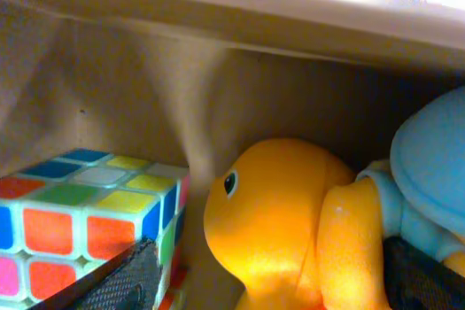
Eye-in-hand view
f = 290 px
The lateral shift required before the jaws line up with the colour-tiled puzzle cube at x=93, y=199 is 2.4 in to the left.
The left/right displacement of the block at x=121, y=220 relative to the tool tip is 1.8 in to the left.
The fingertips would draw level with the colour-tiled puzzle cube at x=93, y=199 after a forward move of 0.3 in.
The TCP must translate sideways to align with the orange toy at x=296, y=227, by 0.3 in to the right.
